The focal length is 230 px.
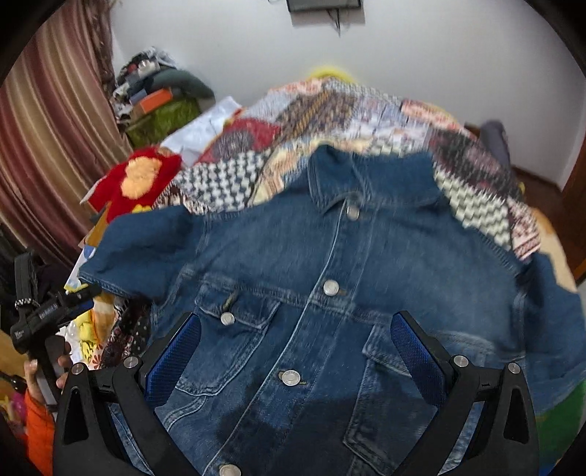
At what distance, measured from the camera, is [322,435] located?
127 mm

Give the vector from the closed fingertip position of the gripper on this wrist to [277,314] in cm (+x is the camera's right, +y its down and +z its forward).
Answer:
(-2.0, 3.4, 9.9)

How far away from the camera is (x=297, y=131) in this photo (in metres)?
0.50

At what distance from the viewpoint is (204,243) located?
0.36 m

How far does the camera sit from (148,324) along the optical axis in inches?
11.85

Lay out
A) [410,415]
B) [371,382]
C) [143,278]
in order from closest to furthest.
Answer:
[410,415]
[371,382]
[143,278]

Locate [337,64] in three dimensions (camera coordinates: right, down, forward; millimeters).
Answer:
(253, -1112, 1024)

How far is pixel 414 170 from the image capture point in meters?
0.26

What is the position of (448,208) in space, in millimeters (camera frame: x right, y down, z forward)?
(206, -51, 249)

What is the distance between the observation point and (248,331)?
22.5cm

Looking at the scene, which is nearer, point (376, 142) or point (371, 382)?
point (371, 382)

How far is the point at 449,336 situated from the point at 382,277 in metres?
0.10

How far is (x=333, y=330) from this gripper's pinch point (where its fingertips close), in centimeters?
9.7

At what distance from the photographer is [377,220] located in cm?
26.4

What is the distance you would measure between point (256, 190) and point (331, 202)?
0.17 meters

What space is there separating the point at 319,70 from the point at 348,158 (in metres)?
1.25

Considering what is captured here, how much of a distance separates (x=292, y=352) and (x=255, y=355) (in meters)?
0.04

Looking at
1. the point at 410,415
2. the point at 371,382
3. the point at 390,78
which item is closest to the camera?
the point at 410,415

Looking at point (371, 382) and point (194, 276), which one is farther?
point (194, 276)

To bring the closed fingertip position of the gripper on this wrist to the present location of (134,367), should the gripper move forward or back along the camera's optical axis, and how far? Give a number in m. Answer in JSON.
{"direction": "back", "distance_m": 0.070}

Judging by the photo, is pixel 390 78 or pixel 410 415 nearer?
pixel 410 415

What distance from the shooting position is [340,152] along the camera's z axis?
1.005ft

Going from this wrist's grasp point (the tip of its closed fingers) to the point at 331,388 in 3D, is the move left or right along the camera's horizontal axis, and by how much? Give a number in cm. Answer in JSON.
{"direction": "right", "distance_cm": 3.0}

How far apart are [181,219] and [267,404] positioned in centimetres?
32.0

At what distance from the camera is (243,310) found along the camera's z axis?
24.3 centimetres

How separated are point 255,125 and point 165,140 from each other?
0.49 metres

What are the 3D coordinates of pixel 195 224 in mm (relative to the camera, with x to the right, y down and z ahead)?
(-179, -41, 373)
